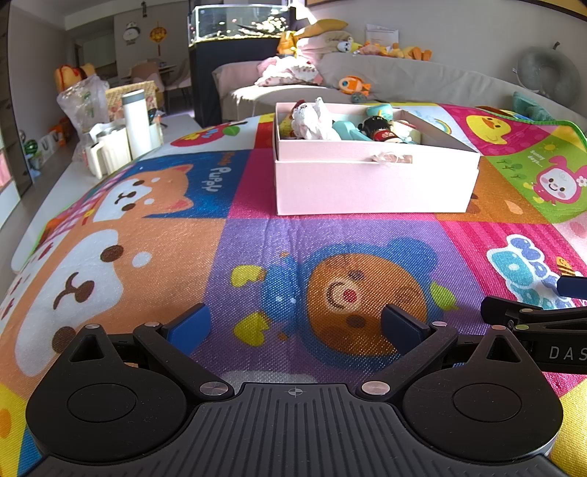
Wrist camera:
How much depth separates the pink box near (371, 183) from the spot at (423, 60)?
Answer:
901mm
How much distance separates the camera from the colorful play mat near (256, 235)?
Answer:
214mm
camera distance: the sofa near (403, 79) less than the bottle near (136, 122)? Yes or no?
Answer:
No
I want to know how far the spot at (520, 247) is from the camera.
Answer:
203mm
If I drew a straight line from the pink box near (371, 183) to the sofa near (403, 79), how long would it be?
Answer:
1322mm
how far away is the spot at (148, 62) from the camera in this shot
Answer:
2645mm
